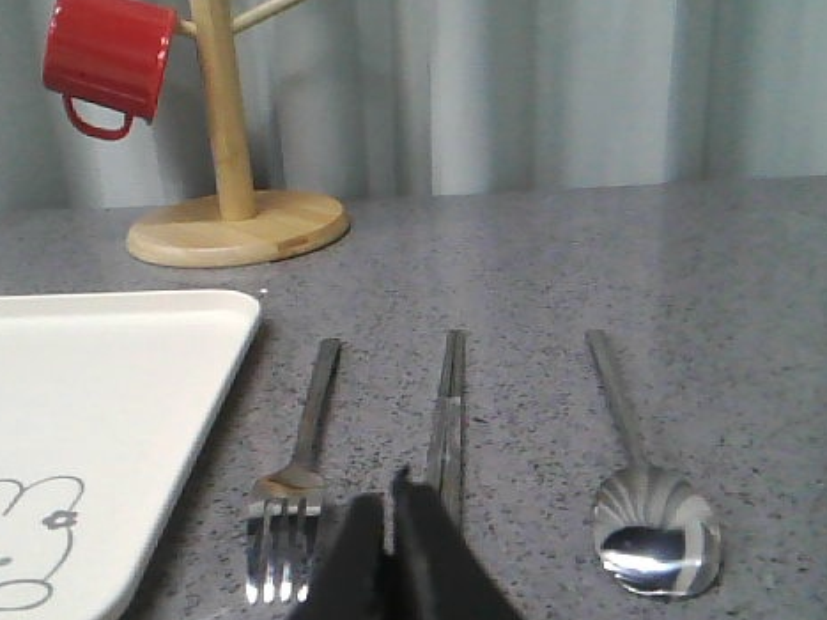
If a scanner read the photo column by column starting from the left, which would it reach first: the fork at (287,496) or the spoon at (657,539)?
[A] the spoon
[B] the fork
=> B
Working rightmost-first in the camera view, which should be grasped before the other, the fork at (287,496) or the spoon at (657,539)?
[A] the spoon
[B] the fork
=> A
Reading the photo row by row from the top, which of the spoon at (657,539) or the slim shiny handle at (332,346) would you reach first?
[A] the slim shiny handle
[B] the spoon
=> A
